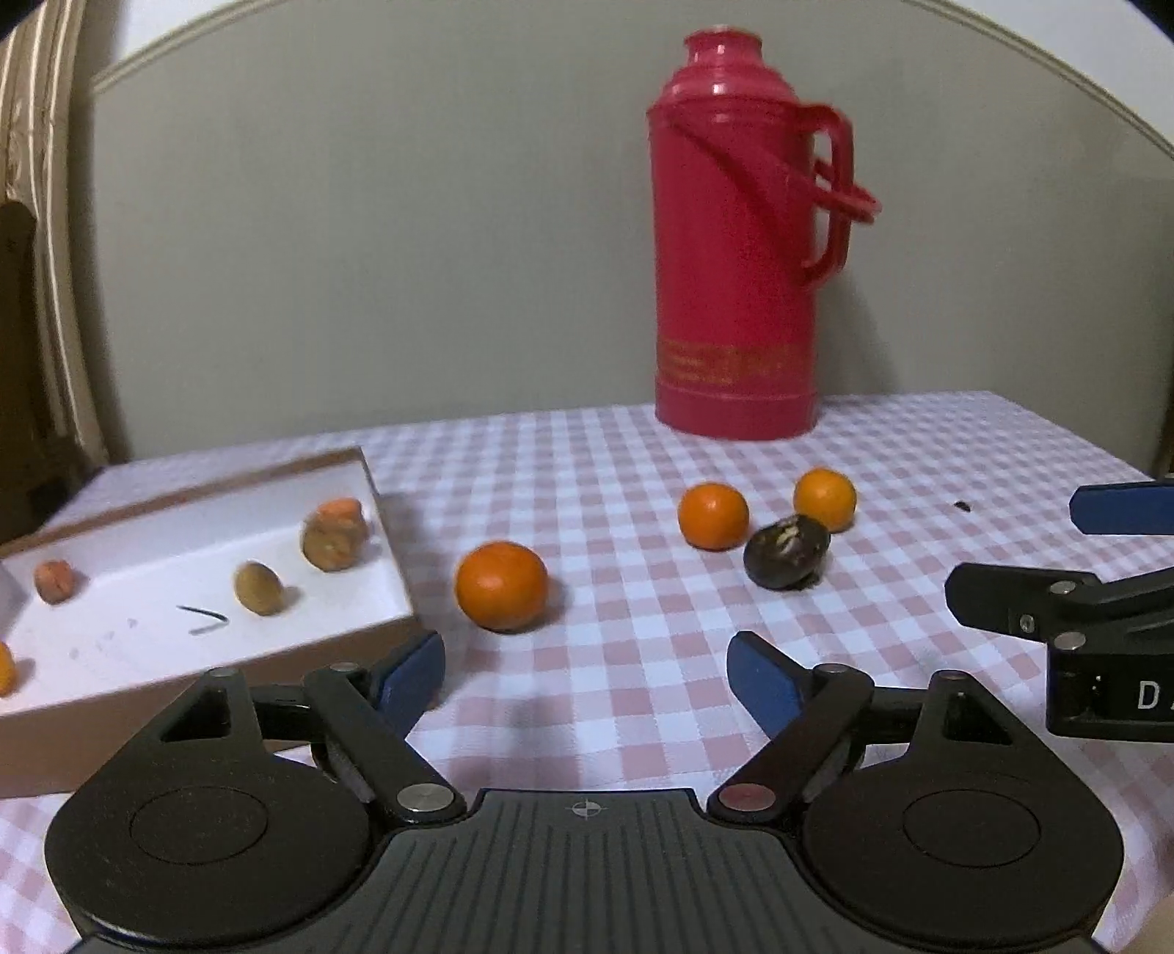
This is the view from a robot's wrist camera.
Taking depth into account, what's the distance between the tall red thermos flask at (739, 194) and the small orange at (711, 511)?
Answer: Approximately 25.1 cm
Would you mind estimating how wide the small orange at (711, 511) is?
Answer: Approximately 3.8 cm
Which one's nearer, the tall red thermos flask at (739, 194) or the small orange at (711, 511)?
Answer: The small orange
